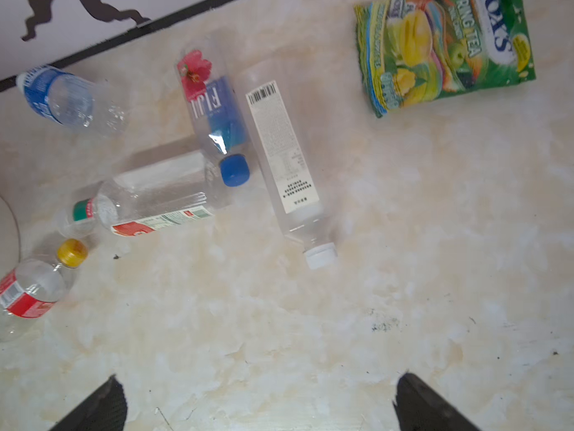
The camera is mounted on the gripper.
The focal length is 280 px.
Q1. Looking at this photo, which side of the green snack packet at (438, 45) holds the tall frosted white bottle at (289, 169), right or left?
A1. Left.

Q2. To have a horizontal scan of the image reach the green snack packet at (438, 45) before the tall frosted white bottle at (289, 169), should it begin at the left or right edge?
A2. Right.

